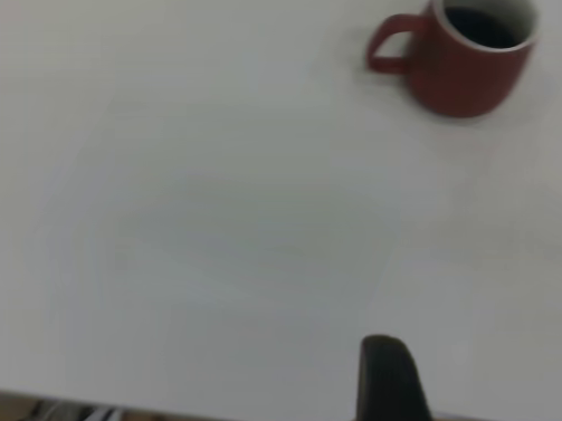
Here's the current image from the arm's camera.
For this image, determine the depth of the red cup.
Around 50.2 cm.
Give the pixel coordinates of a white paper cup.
I don't see the white paper cup anywhere in the frame.
